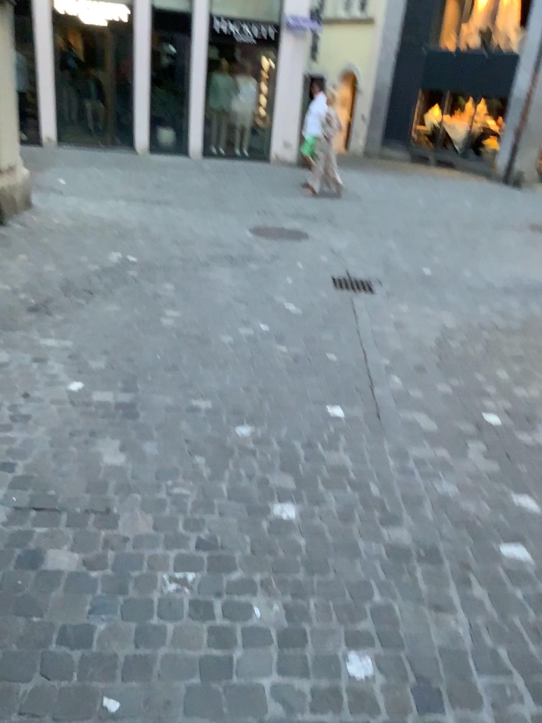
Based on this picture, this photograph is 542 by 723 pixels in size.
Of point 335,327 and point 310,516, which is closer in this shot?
point 310,516

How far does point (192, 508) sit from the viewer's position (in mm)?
2242

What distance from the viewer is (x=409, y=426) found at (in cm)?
313

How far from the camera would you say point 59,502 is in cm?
218

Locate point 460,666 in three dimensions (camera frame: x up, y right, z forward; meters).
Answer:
(-0.88, 0.54, 1.69)

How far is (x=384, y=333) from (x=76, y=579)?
3238 mm

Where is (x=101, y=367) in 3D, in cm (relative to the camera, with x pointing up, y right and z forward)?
(-8, -96, 342)

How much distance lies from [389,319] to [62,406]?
2907 mm

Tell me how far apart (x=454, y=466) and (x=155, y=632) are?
1.63m

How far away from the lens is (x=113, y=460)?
249cm

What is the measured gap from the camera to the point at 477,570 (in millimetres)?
2076

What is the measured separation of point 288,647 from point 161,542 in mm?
582

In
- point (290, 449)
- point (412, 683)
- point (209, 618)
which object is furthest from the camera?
point (290, 449)

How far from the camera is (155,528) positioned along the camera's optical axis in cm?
211

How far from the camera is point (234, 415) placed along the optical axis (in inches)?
119

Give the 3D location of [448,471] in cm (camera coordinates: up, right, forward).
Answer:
(-54, 81, 272)

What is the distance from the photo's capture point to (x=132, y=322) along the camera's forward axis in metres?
4.22

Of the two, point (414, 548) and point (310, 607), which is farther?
point (414, 548)

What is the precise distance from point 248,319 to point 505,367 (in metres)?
1.87

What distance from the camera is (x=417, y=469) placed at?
272 centimetres

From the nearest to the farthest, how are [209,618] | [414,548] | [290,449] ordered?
[209,618] → [414,548] → [290,449]

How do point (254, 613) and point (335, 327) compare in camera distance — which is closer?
point (254, 613)

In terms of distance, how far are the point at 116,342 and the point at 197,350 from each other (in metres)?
0.53
